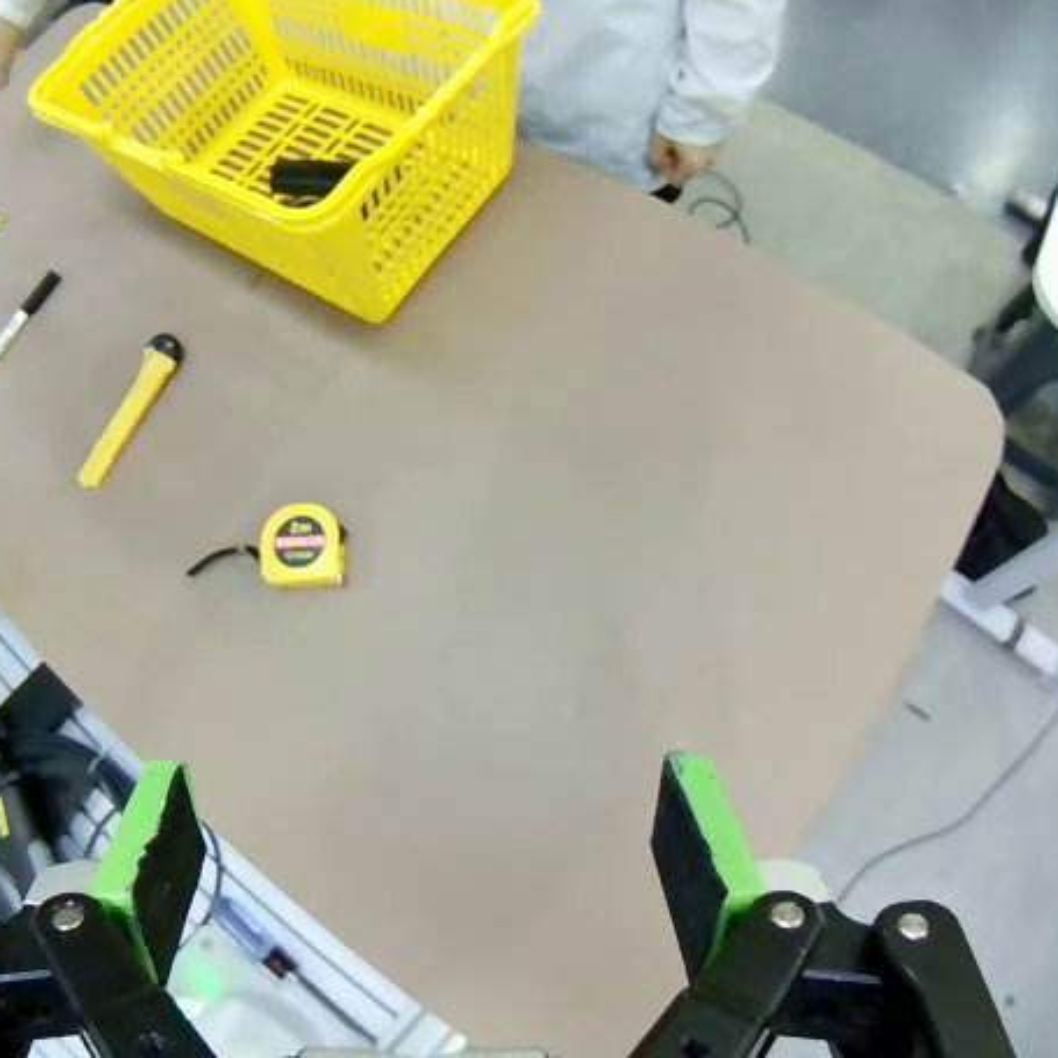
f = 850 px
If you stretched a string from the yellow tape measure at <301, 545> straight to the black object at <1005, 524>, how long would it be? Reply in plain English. The distance is about 132.0 cm.
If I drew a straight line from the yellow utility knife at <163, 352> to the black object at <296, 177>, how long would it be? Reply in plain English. Around 18.2 cm, point to point.
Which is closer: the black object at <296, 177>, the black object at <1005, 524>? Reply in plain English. The black object at <296, 177> is in front.
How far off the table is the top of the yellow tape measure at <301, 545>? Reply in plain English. Its top is 2.3 cm up.
